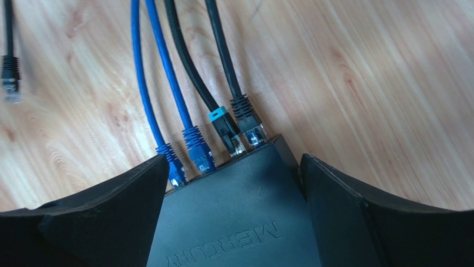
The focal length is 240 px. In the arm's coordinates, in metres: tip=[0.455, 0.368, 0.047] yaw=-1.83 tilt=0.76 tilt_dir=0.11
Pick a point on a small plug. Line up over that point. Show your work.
Small plug: pixel (226, 127)
Spot straight below the gripper: (232, 160)
Error right in the picture ≈ -0.005 m
Error up in the picture ≈ 0.020 m
Picture right, in the arm's axes = (cos(yaw), sin(yaw)) = (cos(-1.83), sin(-1.83)) = (-0.256, -0.967)
Picture up, in the arm's axes = (-sin(yaw), cos(yaw)) = (0.967, -0.256)
Move = error right * picture right + error up * picture up = -0.005 * (-0.256, -0.967) + 0.020 * (0.967, -0.256) = (0.021, 0.000) m
New position = tip + move = (0.455, 0.368) + (0.021, 0.000) = (0.476, 0.368) m
Length of the move = sqrt(0.021^2 + 0.000^2) = 0.021 m
Lined up before moving (within 0.02 m)? 0.021 >= 0.02, so no
